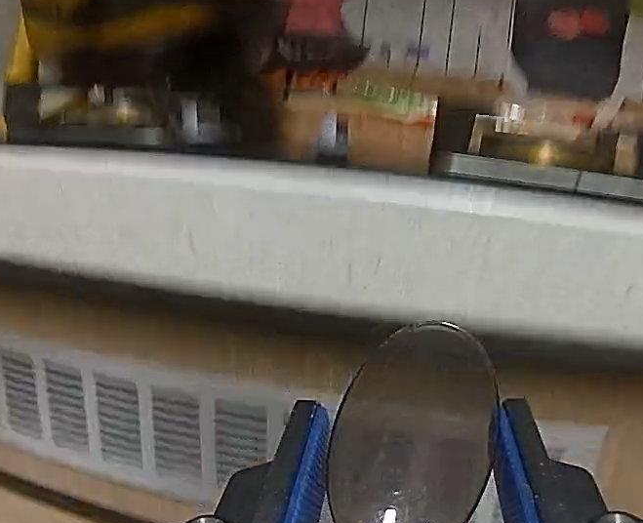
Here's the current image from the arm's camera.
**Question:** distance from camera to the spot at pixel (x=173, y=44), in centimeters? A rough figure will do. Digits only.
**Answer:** 52

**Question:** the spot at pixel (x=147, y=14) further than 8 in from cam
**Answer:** Yes.

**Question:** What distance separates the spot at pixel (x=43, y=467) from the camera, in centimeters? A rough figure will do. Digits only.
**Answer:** 34

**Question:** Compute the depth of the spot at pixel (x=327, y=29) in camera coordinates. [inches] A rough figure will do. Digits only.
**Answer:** 31

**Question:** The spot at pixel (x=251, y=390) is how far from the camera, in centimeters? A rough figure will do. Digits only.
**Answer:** 30

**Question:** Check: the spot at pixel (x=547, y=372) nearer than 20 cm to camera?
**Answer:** No.

